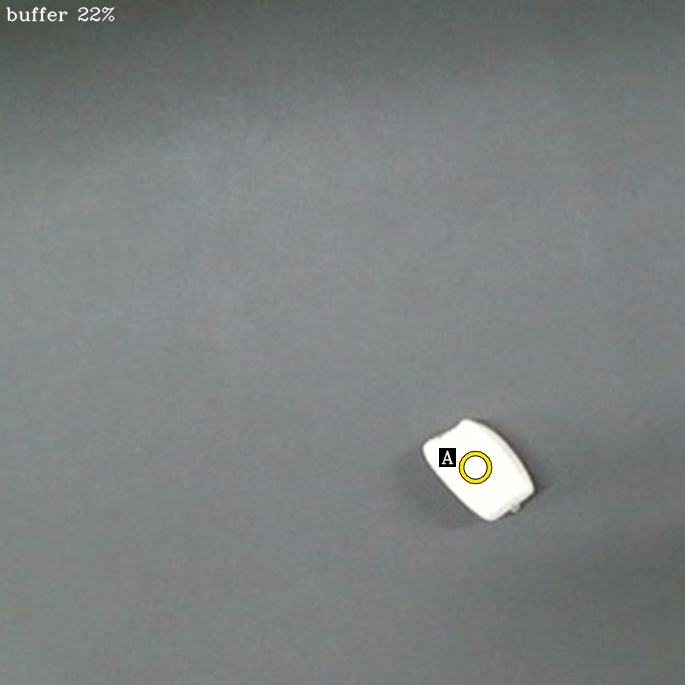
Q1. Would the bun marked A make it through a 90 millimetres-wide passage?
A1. yep

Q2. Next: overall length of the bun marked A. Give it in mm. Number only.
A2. 59

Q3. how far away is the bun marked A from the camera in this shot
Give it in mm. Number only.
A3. 550

